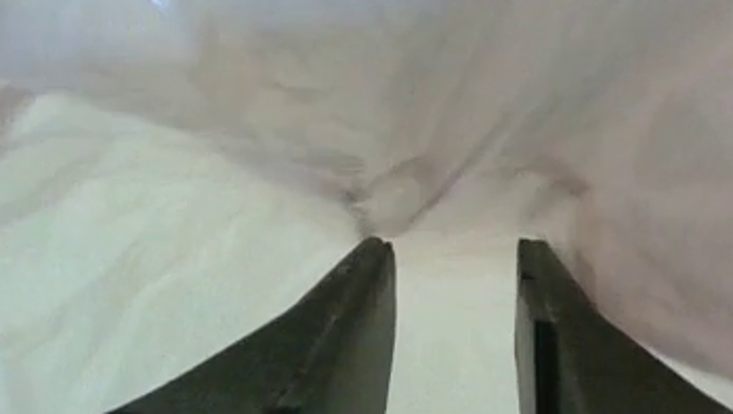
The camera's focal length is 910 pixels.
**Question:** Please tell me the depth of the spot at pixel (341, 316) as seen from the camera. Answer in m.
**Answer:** Approx. 0.108 metres

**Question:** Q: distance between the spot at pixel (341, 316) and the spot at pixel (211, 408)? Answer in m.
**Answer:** Approx. 0.028 metres

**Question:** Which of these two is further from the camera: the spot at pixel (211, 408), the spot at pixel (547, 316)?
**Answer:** The spot at pixel (547, 316)

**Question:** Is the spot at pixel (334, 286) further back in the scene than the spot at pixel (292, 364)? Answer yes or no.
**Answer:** Yes

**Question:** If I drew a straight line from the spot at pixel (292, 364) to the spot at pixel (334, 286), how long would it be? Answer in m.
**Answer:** Approx. 0.028 metres

